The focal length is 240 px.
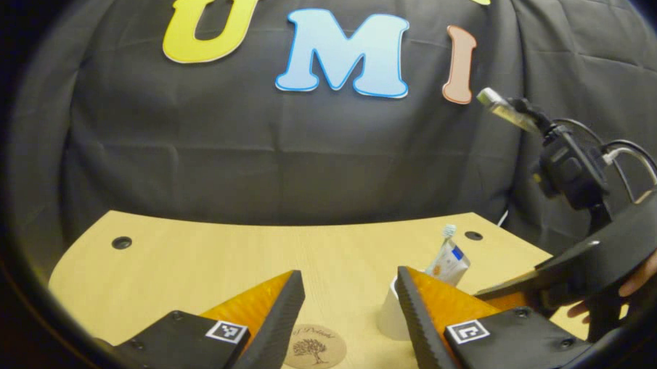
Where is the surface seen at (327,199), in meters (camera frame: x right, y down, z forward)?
(-0.006, 0.066, 0.876)

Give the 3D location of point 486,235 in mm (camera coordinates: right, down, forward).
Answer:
(587, 237, 717)

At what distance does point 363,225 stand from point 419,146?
0.43 meters

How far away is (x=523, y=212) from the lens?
2.808ft

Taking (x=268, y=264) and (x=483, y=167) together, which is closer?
(x=268, y=264)

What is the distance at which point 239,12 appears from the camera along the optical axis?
2.024 ft

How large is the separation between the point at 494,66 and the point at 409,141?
740 millimetres

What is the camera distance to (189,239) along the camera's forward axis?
1.967 ft

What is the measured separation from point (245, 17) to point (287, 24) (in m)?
0.18

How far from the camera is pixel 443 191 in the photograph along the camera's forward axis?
954 mm

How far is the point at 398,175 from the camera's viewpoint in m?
0.90

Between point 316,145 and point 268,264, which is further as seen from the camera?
point 316,145

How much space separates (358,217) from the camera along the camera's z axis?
92.2cm

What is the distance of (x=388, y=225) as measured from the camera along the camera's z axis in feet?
2.62

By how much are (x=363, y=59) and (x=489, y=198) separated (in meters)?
0.93

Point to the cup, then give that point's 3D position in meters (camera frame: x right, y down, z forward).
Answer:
(390, 320), at (0.098, 0.274, 0.330)

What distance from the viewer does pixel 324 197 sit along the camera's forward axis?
871 millimetres
